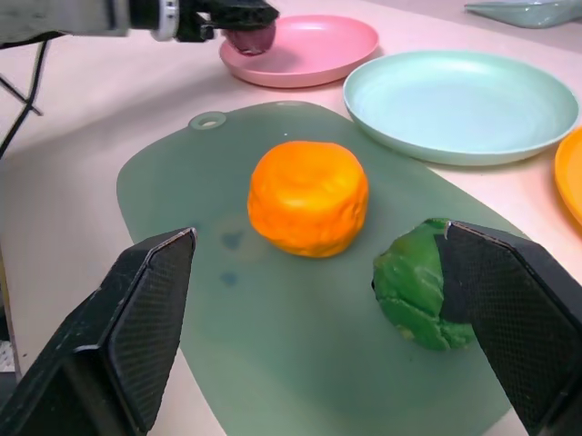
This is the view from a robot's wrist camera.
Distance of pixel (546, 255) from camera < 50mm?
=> No
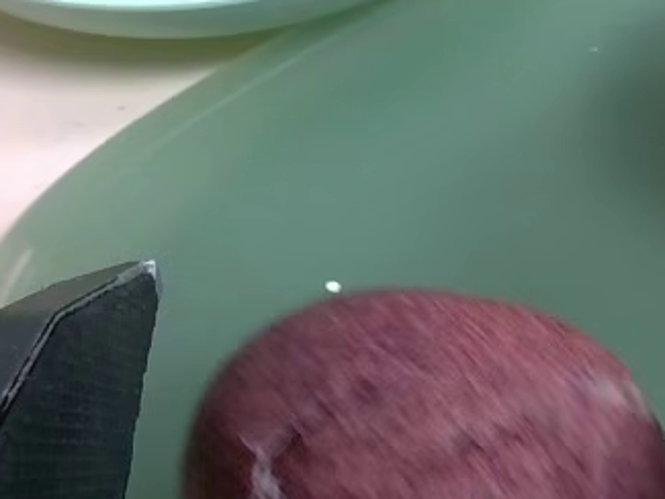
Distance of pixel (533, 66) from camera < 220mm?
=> Yes
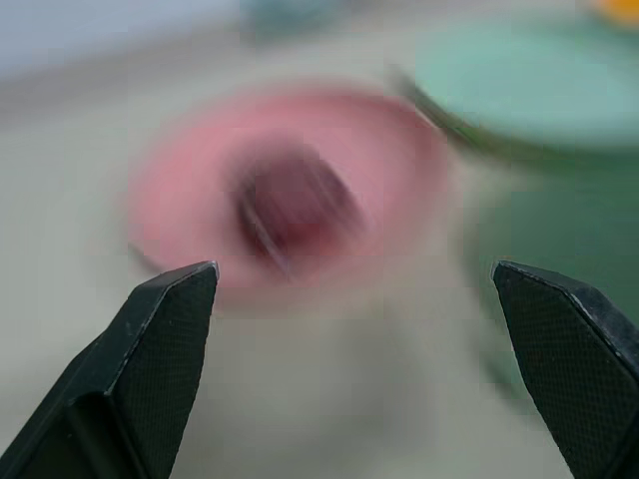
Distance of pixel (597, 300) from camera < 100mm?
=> Yes
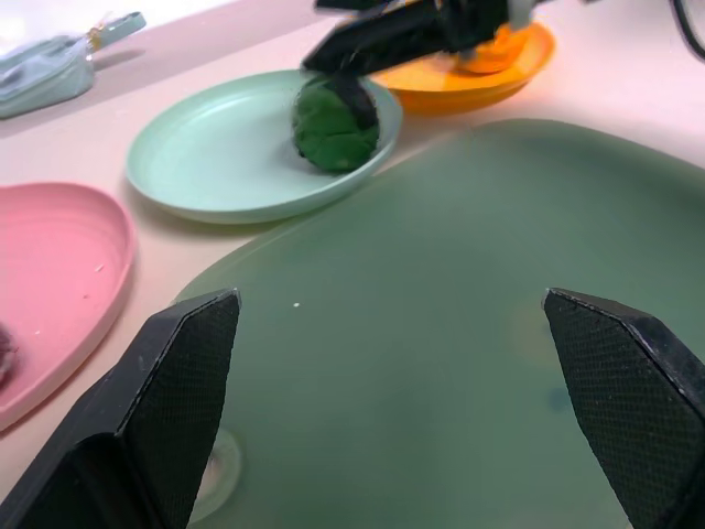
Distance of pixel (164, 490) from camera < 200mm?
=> Yes
